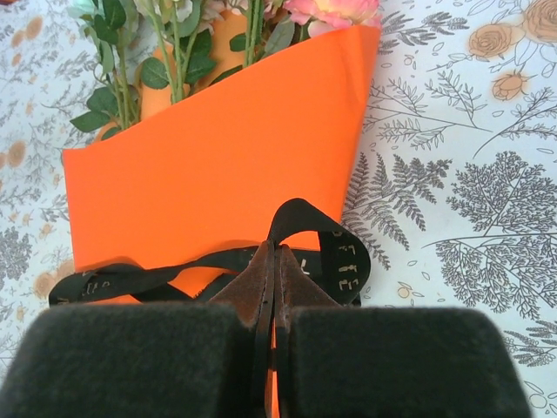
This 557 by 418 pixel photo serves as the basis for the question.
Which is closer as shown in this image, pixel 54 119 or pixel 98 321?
pixel 98 321

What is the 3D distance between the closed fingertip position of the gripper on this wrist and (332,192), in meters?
0.098

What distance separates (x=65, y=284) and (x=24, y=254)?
0.166m

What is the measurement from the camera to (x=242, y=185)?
26.3 cm

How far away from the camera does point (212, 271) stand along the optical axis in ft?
0.869

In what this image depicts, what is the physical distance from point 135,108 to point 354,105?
25.9 centimetres

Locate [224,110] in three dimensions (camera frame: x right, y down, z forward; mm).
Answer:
(-44, -77, 271)

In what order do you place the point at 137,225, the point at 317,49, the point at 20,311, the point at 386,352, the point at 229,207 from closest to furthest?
the point at 386,352 → the point at 317,49 → the point at 229,207 → the point at 137,225 → the point at 20,311

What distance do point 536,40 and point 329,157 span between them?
166mm

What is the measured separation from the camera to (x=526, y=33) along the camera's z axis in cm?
24.0

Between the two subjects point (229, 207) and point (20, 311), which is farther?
point (20, 311)

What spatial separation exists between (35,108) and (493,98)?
0.554 m

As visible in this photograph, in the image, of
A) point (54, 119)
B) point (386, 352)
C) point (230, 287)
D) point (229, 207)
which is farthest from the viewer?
point (54, 119)

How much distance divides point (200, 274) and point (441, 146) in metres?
0.206

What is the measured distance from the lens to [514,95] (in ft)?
0.772

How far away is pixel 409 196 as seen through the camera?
0.826 ft

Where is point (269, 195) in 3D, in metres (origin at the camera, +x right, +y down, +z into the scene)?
(-0.008, -0.009, 0.253)

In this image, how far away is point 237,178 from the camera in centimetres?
26.5

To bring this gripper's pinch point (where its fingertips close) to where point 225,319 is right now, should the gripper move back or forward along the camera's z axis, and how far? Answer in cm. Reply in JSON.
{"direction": "back", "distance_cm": 11.0}

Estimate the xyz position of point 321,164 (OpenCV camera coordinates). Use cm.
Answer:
(2.9, -3.0, 23.9)

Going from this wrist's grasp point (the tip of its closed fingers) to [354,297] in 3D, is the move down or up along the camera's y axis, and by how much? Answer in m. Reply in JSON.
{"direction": "down", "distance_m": 0.043}

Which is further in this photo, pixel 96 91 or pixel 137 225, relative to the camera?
pixel 96 91

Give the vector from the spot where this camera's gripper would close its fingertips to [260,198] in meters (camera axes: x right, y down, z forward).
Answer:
(-0.013, -0.026, 0.106)

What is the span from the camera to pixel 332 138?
23.8 centimetres

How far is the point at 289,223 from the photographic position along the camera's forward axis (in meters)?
0.176

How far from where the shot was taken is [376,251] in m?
0.254

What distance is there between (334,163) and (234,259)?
0.099m
